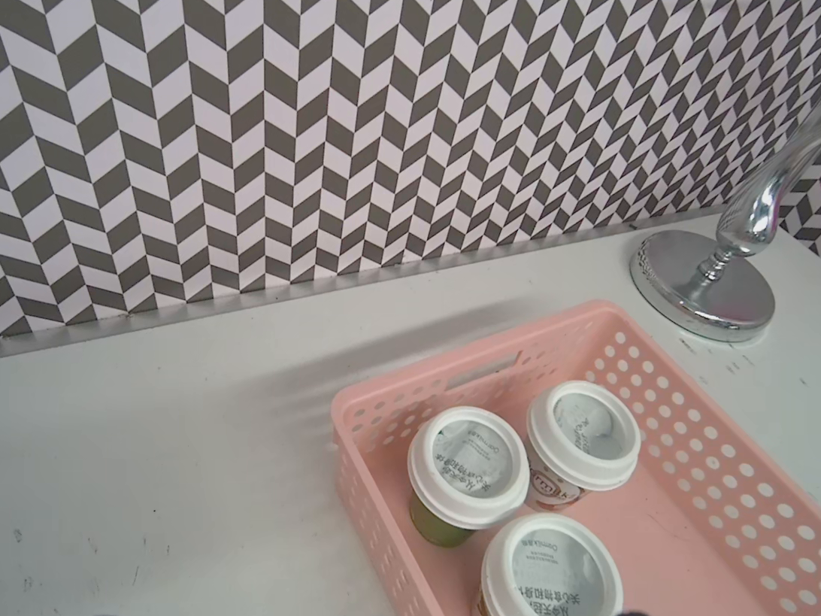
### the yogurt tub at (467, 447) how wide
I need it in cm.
Just about 6.8 centimeters.

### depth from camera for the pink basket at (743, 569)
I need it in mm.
Roughly 355 millimeters.

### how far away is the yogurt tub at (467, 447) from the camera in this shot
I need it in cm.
Roughly 31.6 centimeters.

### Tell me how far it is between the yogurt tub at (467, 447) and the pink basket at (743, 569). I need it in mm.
~224 millimeters

